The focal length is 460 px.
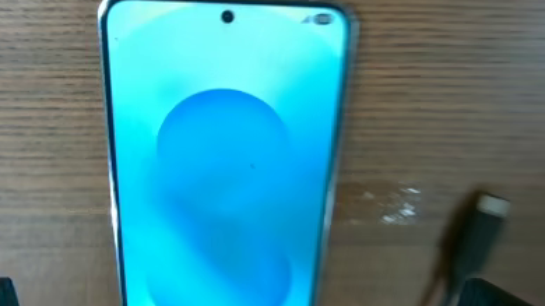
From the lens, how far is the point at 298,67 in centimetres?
13.0

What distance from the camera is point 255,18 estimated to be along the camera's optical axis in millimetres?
123

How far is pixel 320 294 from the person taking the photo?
0.580ft

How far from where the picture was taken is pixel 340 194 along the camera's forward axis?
0.523 ft

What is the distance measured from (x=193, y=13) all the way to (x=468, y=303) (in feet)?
0.315

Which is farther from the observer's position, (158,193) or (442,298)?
(442,298)

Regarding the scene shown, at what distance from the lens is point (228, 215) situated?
14.9 centimetres

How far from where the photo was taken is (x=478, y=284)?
0.093 metres

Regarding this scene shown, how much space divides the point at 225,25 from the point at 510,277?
0.147 metres

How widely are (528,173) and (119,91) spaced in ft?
0.460

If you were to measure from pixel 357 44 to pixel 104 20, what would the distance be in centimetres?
7.4

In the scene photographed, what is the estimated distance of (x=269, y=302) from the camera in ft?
0.543

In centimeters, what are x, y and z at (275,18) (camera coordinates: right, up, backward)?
(0.1, 3.7, -12.4)

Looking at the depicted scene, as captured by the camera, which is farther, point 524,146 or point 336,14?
point 524,146

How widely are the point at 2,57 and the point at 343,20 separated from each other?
3.96 inches

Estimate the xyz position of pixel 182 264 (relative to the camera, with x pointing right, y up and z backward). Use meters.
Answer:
(-0.031, -0.038, -0.156)

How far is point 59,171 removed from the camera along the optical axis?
0.476 ft

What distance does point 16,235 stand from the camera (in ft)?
0.503

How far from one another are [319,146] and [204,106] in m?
0.038

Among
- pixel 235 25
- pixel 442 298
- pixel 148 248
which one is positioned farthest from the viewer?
pixel 442 298

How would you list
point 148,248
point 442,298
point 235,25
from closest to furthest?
point 235,25 → point 148,248 → point 442,298

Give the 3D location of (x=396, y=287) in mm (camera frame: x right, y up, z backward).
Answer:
(47, -52, -179)
